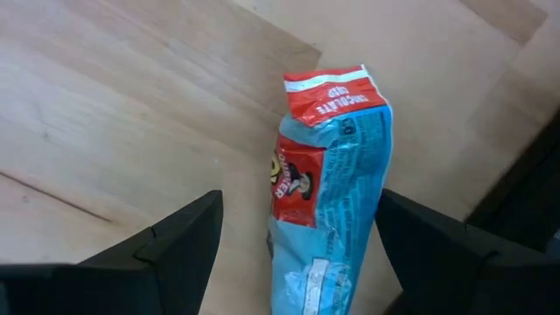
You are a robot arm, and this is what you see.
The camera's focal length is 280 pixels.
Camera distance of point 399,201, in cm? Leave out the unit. 9.3
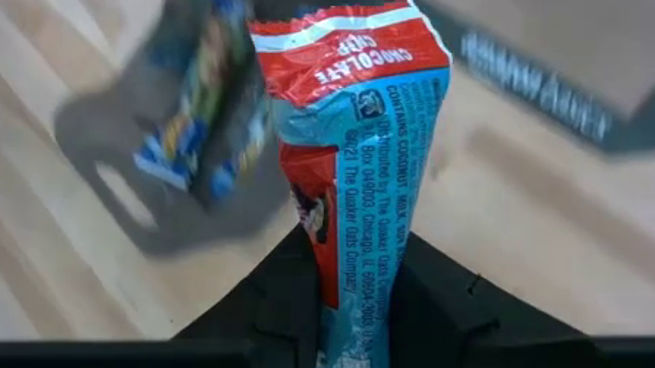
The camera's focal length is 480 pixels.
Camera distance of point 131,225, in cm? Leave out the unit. 27.1
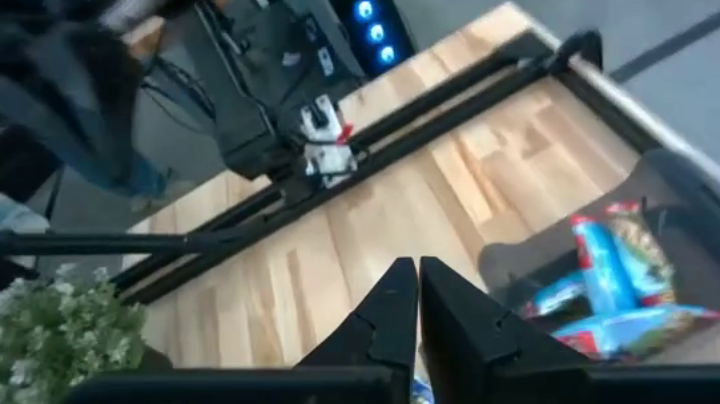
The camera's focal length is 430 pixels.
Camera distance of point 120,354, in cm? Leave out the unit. 43.6
